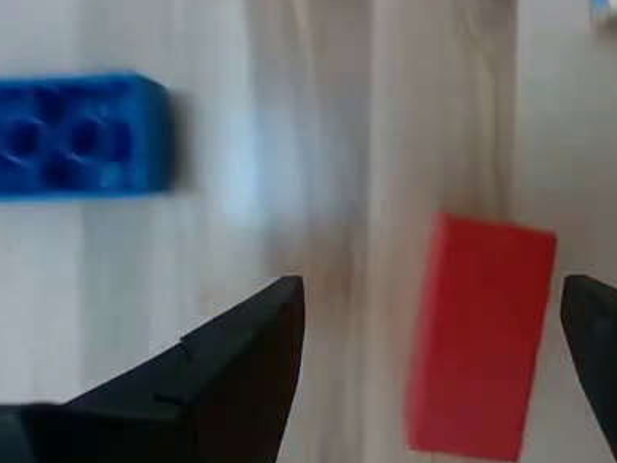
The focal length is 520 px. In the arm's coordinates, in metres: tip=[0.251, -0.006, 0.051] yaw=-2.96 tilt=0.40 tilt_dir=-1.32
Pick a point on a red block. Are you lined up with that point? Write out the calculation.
Red block: at (492, 260)
Going straight down, the gripper lands at: (427, 290)
Gap right in the picture ≈ 0.017 m
Gap up in the picture ≈ 0.008 m
Picture right, in the arm's axes = (cos(yaw), sin(yaw)) = (cos(-2.96), sin(-2.96)) = (-0.984, -0.181)
Picture up, in the arm's axes = (-sin(yaw), cos(yaw)) = (0.181, -0.984)
Move = gap right * picture right + gap up * picture up = 0.017 * (-0.984, -0.181) + 0.008 * (0.181, -0.984) = (-0.015, -0.011) m
Goal = tip + move = (0.251, -0.006) + (-0.015, -0.011) = (0.236, -0.017) m
Distance to move = sqrt((-0.015)^2 + (-0.011)^2) = 0.019 m
Lined up (within 0.02 m)? 0.019 < 0.02, so yes
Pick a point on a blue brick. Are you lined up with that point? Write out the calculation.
Blue brick: at (47, 136)
Going straight down, the gripper lands at: (427, 290)
Gap right in the picture ≈ -0.100 m
Gap up in the picture ≈ 0.041 m
Picture right, in the arm's axes = (cos(yaw), sin(yaw)) = (cos(-2.96), sin(-2.96)) = (-0.984, -0.181)
Picture up, in the arm's axes = (-sin(yaw), cos(yaw)) = (0.181, -0.984)
Move = gap right * picture right + gap up * picture up = -0.100 * (-0.984, -0.181) + 0.041 * (0.181, -0.984) = (0.106, -0.022) m
Goal = tip + move = (0.251, -0.006) + (0.106, -0.022) = (0.357, -0.028) m
Distance to move = sqrt(0.106^2 + (-0.022)^2) = 0.108 m
Lined up (within 0.02 m)? 0.108 >= 0.02, so no
